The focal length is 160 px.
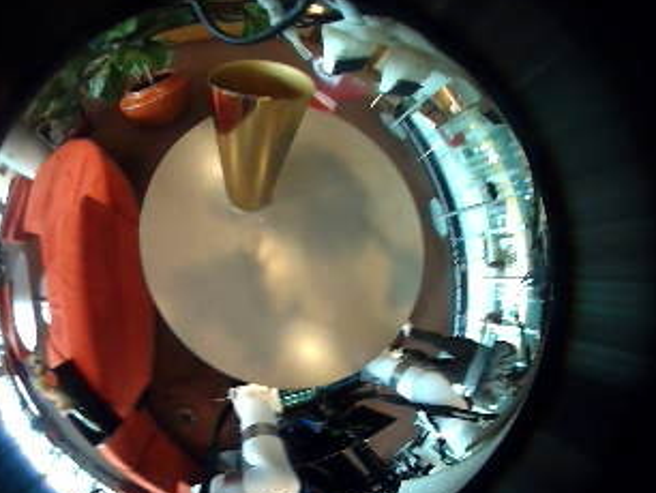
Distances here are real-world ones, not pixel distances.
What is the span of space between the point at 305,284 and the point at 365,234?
0.769ft

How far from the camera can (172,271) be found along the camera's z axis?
0.222m

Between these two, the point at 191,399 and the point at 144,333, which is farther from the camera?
the point at 191,399

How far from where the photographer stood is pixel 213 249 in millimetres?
277

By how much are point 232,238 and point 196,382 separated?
3.925ft

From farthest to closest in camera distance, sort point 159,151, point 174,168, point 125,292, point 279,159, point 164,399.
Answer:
point 159,151 > point 164,399 > point 125,292 > point 174,168 > point 279,159

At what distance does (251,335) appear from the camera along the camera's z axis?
0.284m

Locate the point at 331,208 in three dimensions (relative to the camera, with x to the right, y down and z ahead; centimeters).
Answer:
(1.1, -10.0, 44.7)

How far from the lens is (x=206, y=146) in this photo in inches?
12.16

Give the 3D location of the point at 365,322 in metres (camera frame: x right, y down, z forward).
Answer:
(0.118, 0.208, 0.443)

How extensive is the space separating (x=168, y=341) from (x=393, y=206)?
4.714 ft

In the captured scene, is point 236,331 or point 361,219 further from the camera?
point 361,219

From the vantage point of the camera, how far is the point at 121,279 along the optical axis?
0.298 metres

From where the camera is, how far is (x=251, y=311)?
0.966 ft

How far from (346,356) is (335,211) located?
0.399 meters

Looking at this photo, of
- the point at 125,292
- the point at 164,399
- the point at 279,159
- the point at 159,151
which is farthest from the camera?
the point at 159,151

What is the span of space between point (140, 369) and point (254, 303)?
3.215 ft

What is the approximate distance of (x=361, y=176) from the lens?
0.534m

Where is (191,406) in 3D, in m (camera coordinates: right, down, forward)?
(-0.889, 1.201, 0.502)

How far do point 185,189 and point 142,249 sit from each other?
0.174m

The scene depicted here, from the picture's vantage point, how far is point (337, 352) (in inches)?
15.14

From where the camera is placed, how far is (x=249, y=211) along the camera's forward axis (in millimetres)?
332

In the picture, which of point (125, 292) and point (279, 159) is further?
point (125, 292)
